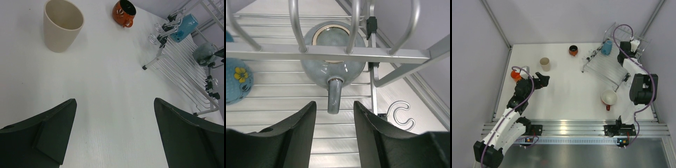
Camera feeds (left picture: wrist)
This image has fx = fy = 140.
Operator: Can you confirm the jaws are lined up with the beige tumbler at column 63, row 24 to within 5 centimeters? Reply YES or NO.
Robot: NO
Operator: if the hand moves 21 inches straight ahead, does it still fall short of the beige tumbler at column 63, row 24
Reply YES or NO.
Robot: NO
